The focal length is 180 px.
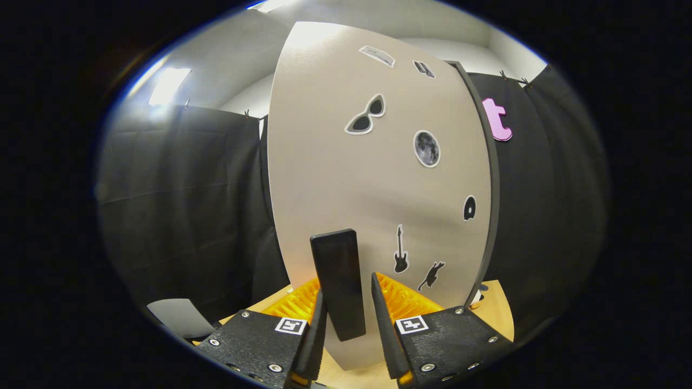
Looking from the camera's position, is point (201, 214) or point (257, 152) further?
point (257, 152)

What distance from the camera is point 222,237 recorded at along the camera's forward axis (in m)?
0.791

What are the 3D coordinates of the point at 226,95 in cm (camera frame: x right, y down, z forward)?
(-181.3, -177.4, 162.8)

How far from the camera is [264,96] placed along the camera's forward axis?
139.6 cm

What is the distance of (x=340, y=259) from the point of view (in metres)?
0.119

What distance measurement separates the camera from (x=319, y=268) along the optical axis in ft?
0.376

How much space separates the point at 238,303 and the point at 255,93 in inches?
91.81

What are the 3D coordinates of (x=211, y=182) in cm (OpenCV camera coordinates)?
(-78.1, -12.4, 76.1)

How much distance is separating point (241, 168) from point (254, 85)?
164.9 cm

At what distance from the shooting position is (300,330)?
6.0cm

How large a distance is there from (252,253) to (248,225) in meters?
0.207

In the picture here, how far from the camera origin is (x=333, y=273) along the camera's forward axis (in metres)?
0.117

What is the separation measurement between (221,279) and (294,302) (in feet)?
3.374

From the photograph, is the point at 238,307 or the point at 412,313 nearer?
the point at 412,313

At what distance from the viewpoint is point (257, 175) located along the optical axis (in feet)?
3.407

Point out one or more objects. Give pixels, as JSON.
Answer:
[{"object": "shoe cabinet door", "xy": [346, 178]}]

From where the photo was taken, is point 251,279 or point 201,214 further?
point 251,279

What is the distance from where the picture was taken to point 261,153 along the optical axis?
3.457 feet
